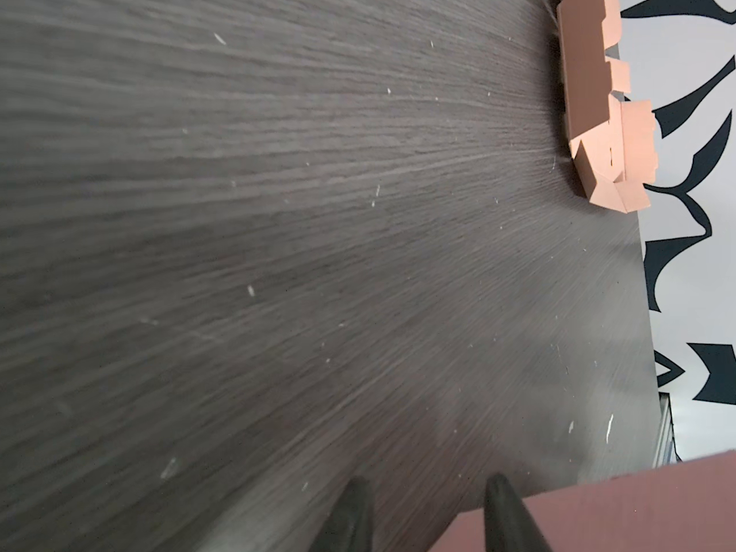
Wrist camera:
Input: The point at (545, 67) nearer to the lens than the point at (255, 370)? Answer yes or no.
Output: No
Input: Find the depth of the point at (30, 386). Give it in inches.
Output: 3.2 inches
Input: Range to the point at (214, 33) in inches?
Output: 4.3 inches
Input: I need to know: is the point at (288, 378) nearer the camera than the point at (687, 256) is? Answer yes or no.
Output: Yes
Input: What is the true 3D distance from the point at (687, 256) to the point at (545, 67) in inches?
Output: 17.8 inches
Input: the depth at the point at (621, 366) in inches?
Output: 15.3 inches
